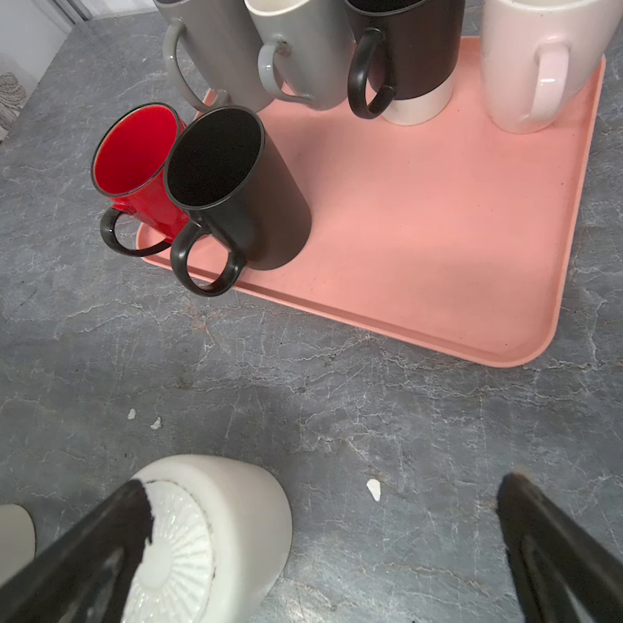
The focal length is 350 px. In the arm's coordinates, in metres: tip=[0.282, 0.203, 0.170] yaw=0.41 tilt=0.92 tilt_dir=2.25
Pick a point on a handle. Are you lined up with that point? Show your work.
Handle: at (192, 232)
Spot straight below the gripper: (398, 477)
Gap right in the image ≈ -0.119 m
Gap up in the image ≈ 0.150 m
Image right, in the arm's axes = (cos(yaw), sin(yaw)) = (cos(0.41), sin(0.41)) = (0.917, 0.399)
Image up, in the arm's axes = (-sin(yaw), cos(yaw)) = (-0.399, 0.917)
Move = gap right · image right + gap up · image up = -0.119 · (0.917, 0.399) + 0.150 · (-0.399, 0.917) = (-0.169, 0.090) m
New position = tip + move = (0.282, 0.203) + (-0.169, 0.090) = (0.113, 0.293) m
Length of the move = √((-0.169)² + 0.090²) = 0.191 m
Lined up (within 0.02 m)? 0.191 ≥ 0.02, so no
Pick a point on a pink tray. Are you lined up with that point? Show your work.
Pink tray: at (431, 260)
Spot straight below the gripper: (398, 477)
Gap right in the image ≈ 0.039 m
Gap up in the image ≈ 0.142 m
Image right, in the arm's axes = (cos(yaw), sin(yaw)) = (cos(0.41), sin(0.41)) = (0.917, 0.399)
Image up, in the arm's axes = (-sin(yaw), cos(yaw)) = (-0.399, 0.917)
Move = gap right · image right + gap up · image up = 0.039 · (0.917, 0.399) + 0.142 · (-0.399, 0.917) = (-0.021, 0.146) m
New position = tip + move = (0.282, 0.203) + (-0.021, 0.146) = (0.261, 0.349) m
Length of the move = √((-0.021)² + 0.146²) = 0.148 m
Lined up (within 0.02 m)? 0.148 ≥ 0.02, so no
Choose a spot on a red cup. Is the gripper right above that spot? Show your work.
Red cup: at (134, 148)
Spot straight below the gripper: (398, 477)
Gap right in the image ≈ -0.207 m
Gap up in the image ≈ 0.258 m
Image right, in the arm's axes = (cos(yaw), sin(yaw)) = (cos(0.41), sin(0.41)) = (0.917, 0.399)
Image up, in the arm's axes = (-sin(yaw), cos(yaw)) = (-0.399, 0.917)
Move = gap right · image right + gap up · image up = -0.207 · (0.917, 0.399) + 0.258 · (-0.399, 0.917) = (-0.293, 0.154) m
New position = tip + move = (0.282, 0.203) + (-0.293, 0.154) = (-0.011, 0.357) m
Length of the move = √((-0.293)² + 0.154²) = 0.331 m
Lined up (within 0.02 m)? 0.331 ≥ 0.02, so no
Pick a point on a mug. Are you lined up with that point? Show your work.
Mug: at (227, 176)
Spot straight below the gripper: (398, 477)
Gap right in the image ≈ -0.113 m
Gap up in the image ≈ 0.214 m
Image right, in the arm's axes = (cos(yaw), sin(yaw)) = (cos(0.41), sin(0.41)) = (0.917, 0.399)
Image up, in the arm's axes = (-sin(yaw), cos(yaw)) = (-0.399, 0.917)
Move = gap right · image right + gap up · image up = -0.113 · (0.917, 0.399) + 0.214 · (-0.399, 0.917) = (-0.189, 0.151) m
New position = tip + move = (0.282, 0.203) + (-0.189, 0.151) = (0.093, 0.354) m
Length of the move = √((-0.189)² + 0.151²) = 0.242 m
Lined up (within 0.02 m)? 0.242 ≥ 0.02, so no
